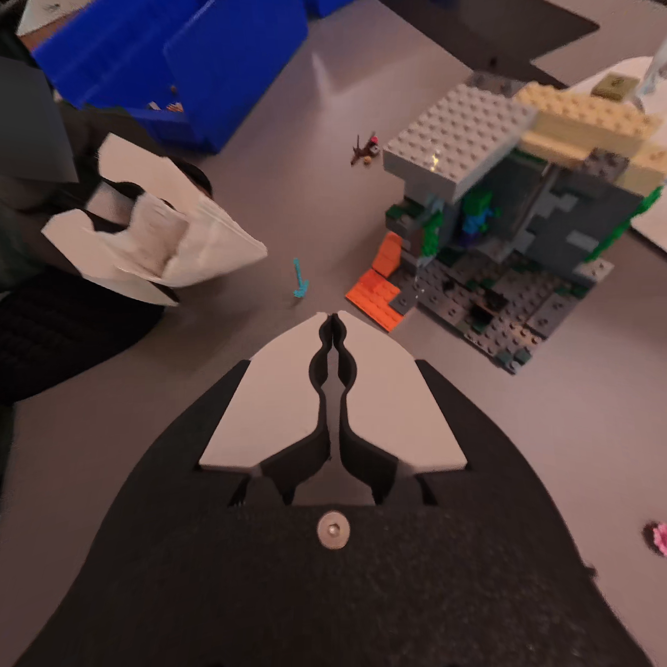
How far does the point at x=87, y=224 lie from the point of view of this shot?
I'd estimate 164 mm.

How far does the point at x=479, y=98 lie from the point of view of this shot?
I'd estimate 155 mm.

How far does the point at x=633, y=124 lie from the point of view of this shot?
I'd estimate 128 mm.

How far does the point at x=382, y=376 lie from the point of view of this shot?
I'd estimate 89 mm.

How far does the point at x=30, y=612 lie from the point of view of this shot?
I'd estimate 183 mm.

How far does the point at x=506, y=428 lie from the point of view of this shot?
I'd estimate 174 mm.

